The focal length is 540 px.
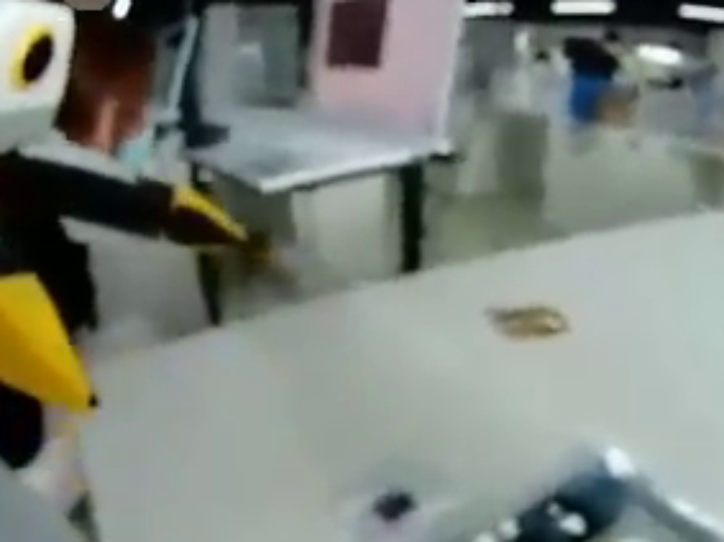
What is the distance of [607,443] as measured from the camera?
32.4cm

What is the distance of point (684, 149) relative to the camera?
2.27 m

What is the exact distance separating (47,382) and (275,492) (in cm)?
20.2

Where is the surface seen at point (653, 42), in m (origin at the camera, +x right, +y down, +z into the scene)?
(2.033, -1.759, 3.319)

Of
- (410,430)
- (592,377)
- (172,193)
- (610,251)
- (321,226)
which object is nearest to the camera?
(172,193)

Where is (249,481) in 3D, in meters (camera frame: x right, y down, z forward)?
(-0.074, 0.127, 0.314)

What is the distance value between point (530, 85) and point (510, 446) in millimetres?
3144

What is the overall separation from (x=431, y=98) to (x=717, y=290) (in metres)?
0.43

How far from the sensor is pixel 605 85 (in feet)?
8.83

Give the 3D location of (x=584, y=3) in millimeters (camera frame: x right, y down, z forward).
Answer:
(1607, -2136, 3601)

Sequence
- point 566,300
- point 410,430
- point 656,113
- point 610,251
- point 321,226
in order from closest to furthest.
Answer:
point 410,430 → point 566,300 → point 610,251 → point 321,226 → point 656,113

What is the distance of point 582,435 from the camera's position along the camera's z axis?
1.100 ft

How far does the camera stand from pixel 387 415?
0.37 meters

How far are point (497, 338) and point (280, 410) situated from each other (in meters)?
0.21

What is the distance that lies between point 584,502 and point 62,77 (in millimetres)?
354

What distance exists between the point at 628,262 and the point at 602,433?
39.7cm

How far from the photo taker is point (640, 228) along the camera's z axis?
818 mm

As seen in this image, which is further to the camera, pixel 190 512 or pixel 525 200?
pixel 525 200

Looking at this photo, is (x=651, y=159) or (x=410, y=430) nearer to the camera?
(x=410, y=430)

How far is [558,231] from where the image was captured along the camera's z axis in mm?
3015

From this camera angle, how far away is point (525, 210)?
3.54m

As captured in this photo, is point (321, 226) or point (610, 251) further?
point (321, 226)

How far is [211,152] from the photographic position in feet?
2.44
